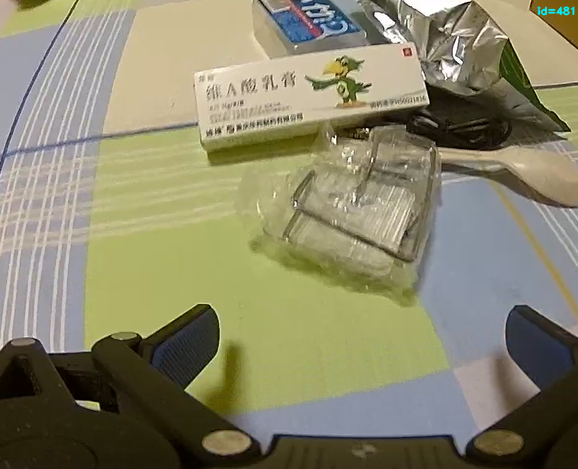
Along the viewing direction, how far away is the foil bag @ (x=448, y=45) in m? 0.255
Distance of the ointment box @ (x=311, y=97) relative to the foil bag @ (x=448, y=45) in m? 0.098
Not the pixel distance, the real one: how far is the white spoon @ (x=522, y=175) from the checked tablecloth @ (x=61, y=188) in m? 0.246
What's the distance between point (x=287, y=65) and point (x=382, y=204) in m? 0.095
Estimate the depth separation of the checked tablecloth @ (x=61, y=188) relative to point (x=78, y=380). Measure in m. 0.143
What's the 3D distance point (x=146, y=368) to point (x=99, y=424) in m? 0.022
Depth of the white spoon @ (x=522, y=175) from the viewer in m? 0.216
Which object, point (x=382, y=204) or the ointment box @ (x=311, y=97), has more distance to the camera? ointment box @ (x=311, y=97)
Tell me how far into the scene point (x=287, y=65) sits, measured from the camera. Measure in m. 0.234
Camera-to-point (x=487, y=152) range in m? 0.225
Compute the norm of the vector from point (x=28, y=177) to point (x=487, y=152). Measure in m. 0.258
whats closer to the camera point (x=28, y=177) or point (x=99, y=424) point (x=99, y=424)
